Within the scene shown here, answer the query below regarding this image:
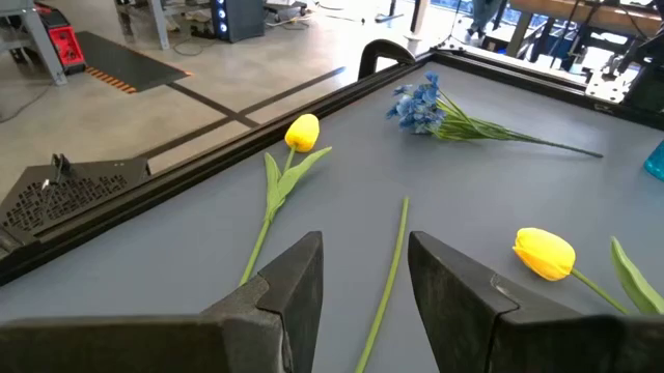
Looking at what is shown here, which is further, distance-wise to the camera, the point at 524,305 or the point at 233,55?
the point at 233,55

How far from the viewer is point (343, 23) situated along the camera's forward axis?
12.581ft

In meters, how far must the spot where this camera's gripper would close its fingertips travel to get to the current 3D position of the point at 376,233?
0.196

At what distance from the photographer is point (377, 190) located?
1.148 ft

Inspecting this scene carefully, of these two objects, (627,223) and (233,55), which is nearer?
(627,223)

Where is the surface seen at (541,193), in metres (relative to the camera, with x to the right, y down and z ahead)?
(0.228, 0.004, 0.369)

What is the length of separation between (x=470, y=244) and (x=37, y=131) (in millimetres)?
2437

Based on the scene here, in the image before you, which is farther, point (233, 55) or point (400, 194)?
point (233, 55)

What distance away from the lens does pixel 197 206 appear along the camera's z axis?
309 mm

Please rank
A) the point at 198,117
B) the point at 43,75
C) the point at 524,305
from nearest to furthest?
the point at 524,305, the point at 198,117, the point at 43,75

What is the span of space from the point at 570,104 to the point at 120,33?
12.230ft

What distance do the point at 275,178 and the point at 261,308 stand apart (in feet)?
0.935

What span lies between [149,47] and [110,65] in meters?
0.439

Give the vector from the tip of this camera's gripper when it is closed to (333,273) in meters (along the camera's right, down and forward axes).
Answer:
(-0.012, 0.047, 0.156)

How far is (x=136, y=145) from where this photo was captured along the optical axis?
5.931 ft

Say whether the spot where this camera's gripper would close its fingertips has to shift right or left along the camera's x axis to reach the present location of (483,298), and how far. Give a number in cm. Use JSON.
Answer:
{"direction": "right", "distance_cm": 1.8}

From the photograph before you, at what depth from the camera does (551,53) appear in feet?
9.231

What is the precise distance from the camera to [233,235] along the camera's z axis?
286 millimetres

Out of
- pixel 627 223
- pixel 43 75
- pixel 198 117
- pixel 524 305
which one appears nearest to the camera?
pixel 524 305

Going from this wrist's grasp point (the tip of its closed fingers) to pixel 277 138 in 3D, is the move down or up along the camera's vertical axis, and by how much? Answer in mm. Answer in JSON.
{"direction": "up", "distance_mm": 80}

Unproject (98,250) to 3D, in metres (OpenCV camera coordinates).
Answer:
(-0.188, 0.048, 0.263)

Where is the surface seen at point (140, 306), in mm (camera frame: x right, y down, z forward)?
(-135, 81, 231)

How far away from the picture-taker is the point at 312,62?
2853mm

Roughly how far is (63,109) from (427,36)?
10.647 ft

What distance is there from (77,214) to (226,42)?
321.2cm

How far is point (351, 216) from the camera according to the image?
31.8 cm

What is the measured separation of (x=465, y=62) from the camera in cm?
65.5
